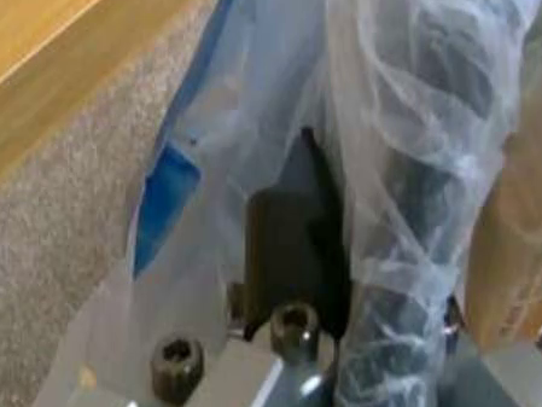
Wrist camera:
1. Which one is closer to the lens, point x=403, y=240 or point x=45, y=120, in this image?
Point x=403, y=240 is closer.
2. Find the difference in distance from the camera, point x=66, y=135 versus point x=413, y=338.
Roughly 11.8 inches.
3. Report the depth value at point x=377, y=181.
Looks like 3.9 inches.
